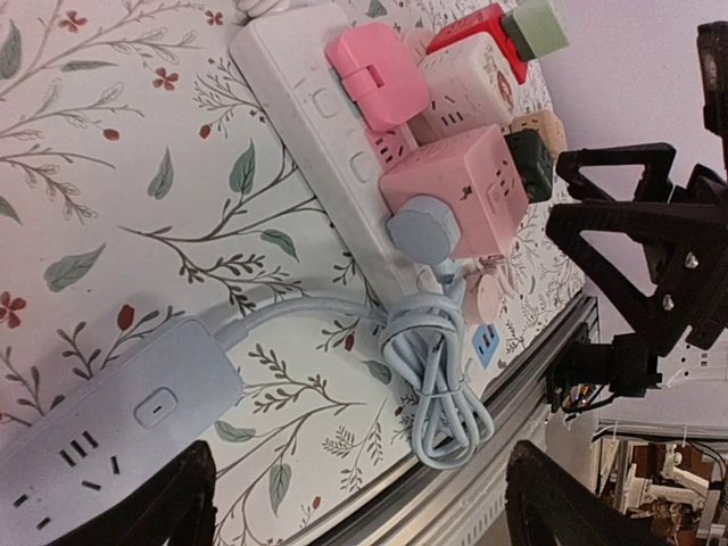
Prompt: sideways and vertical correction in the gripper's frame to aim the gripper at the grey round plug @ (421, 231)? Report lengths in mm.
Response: right 31 millimeters / up 20 millimeters

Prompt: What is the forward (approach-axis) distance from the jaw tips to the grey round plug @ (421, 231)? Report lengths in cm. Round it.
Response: around 13 centimeters

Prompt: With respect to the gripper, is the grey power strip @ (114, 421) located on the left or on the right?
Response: left

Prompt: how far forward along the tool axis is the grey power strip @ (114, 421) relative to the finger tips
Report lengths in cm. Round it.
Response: around 2 centimeters

